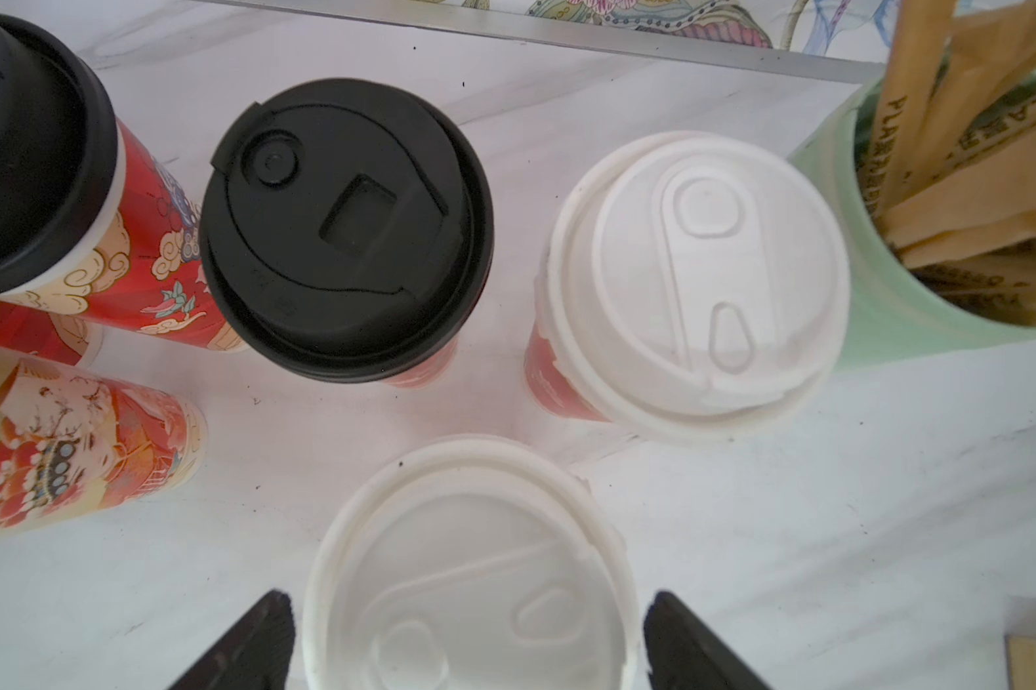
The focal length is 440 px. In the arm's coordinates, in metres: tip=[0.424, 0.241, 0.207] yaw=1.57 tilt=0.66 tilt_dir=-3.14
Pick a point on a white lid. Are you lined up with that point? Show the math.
White lid: pixel (697, 286)
Going straight down, the gripper lands at: (469, 608)
Error right in the picture ≈ 0.060 m
Error up in the picture ≈ 0.075 m
Picture right, in the arm's axes = (cos(yaw), sin(yaw)) = (cos(1.57), sin(1.57)) = (0.001, 1.000)
Picture up, in the arm's axes = (-sin(yaw), cos(yaw)) = (-1.000, 0.001)
Move = error right · picture right + error up · picture up = 0.060 · (0.001, 1.000) + 0.075 · (-1.000, 0.001) = (-0.075, 0.060) m
Goal = tip + move = (0.424, 0.241) + (-0.075, 0.060) = (0.349, 0.301) m
Distance to move = √((-0.075)² + 0.060²) = 0.096 m
Lined up (within 0.02 m)? 0.096 ≥ 0.02, so no
